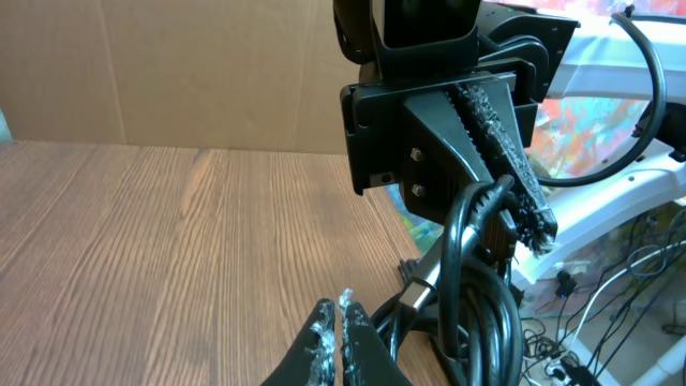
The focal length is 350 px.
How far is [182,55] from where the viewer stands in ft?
2.29

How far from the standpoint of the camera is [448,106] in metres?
0.16

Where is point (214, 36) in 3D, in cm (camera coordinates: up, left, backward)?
(31.2, 25.8, -69.2)

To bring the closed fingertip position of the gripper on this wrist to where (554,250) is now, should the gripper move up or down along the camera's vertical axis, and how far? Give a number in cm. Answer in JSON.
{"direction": "down", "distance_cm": 2.9}

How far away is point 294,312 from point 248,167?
39.7 centimetres

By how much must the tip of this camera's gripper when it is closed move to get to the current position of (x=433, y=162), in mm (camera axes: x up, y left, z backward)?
(48, -43, -70)

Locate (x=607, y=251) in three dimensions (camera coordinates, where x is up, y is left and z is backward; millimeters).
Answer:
(-233, -1056, -1385)

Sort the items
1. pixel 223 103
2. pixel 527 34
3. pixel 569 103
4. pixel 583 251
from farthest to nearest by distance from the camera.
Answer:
1. pixel 583 251
2. pixel 569 103
3. pixel 223 103
4. pixel 527 34

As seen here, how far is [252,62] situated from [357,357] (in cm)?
76.4

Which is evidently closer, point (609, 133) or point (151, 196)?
point (151, 196)

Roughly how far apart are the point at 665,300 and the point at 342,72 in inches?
77.20

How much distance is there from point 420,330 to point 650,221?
117.1 centimetres

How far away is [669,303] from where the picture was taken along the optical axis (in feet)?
5.61

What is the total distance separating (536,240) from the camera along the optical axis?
0.12 m

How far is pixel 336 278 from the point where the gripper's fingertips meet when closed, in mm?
474

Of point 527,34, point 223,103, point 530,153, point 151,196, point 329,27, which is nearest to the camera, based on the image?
point 527,34

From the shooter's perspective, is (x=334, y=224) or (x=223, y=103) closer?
(x=334, y=224)

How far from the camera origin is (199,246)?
56.5 centimetres

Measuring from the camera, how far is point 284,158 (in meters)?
0.85

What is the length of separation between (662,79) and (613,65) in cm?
4.3

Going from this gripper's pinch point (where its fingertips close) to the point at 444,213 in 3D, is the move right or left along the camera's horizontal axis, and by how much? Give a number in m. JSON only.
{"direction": "right", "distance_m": 0.050}

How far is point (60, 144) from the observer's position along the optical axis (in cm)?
73.3

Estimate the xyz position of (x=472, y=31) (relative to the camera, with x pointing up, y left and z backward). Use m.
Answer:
(0.074, -0.059, -0.159)

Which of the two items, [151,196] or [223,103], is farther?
[223,103]

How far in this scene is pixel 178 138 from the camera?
0.80 metres

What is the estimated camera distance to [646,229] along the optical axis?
119.0 cm
